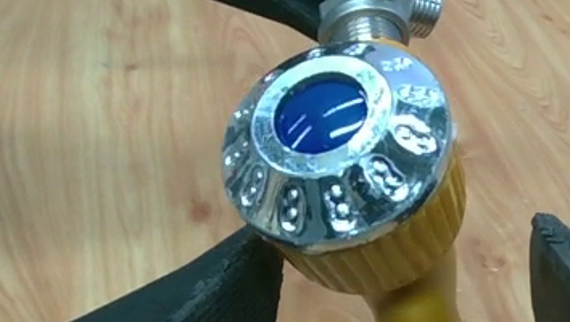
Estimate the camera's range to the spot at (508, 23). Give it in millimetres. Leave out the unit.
575

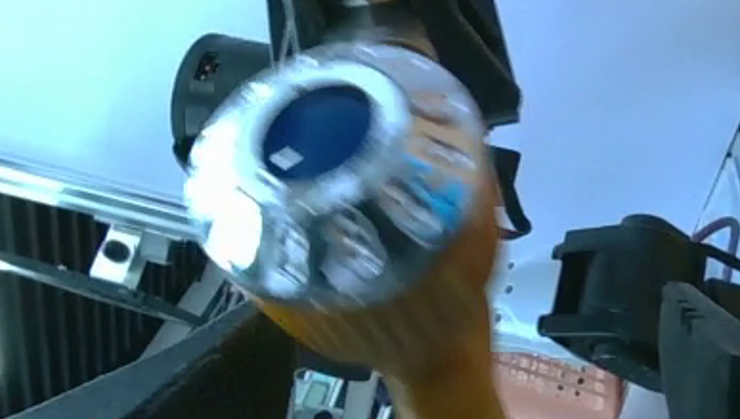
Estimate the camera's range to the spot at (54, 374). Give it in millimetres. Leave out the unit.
4208

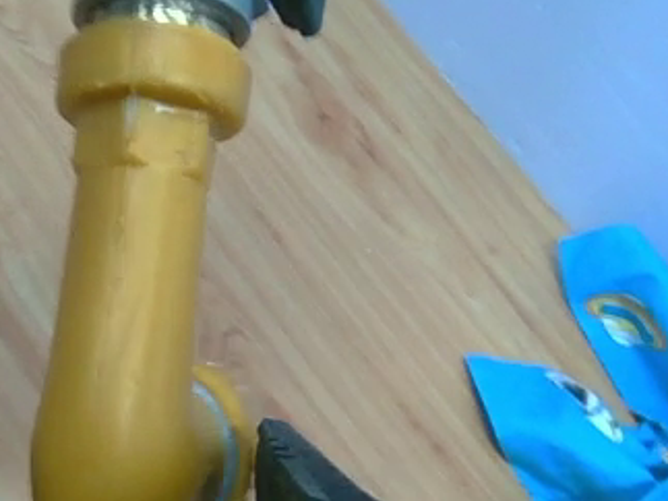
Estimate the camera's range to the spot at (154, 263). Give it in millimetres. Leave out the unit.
113

